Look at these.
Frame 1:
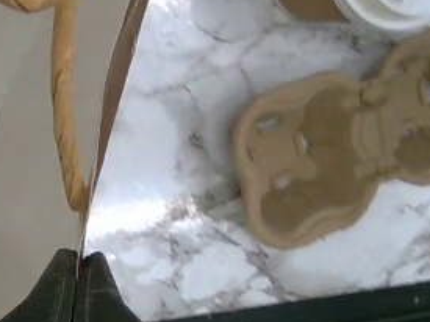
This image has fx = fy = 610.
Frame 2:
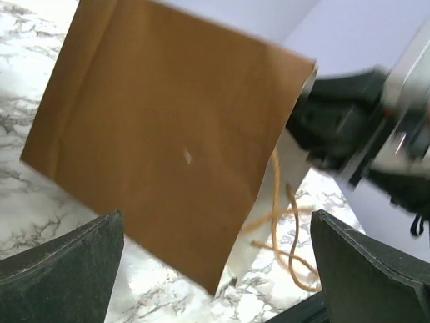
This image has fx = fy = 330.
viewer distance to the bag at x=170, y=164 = 0.284m.
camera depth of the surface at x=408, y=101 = 0.139m.
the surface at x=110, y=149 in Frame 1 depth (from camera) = 0.391m.
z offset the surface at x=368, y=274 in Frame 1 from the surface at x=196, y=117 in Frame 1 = 0.082m.
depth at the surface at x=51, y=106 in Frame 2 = 0.351m.
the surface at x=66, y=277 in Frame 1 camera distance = 0.119m.
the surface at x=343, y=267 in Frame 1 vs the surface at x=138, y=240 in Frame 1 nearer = The surface at x=138, y=240 in Frame 1.
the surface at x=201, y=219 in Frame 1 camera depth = 0.427m.
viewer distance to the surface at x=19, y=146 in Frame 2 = 0.455m.
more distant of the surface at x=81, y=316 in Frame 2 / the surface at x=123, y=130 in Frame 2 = The surface at x=123, y=130 in Frame 2.
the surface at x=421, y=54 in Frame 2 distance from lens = 0.138m.
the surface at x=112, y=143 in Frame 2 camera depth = 0.312m.
